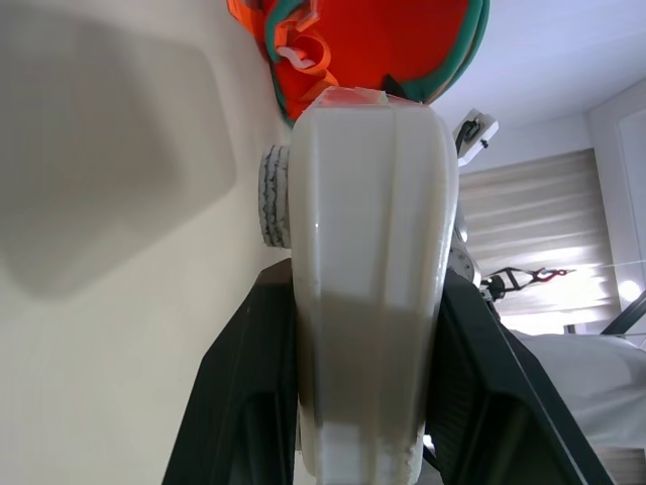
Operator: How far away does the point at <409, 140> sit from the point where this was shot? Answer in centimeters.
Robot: 6.2 cm
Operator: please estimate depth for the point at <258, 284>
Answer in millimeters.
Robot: 75 mm
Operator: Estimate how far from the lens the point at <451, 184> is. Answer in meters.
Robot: 0.063 m
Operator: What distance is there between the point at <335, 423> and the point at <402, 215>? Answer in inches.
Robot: 1.6 in
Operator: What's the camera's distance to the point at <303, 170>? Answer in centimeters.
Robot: 6.3 cm
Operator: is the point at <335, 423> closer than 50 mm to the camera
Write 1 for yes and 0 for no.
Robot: 0
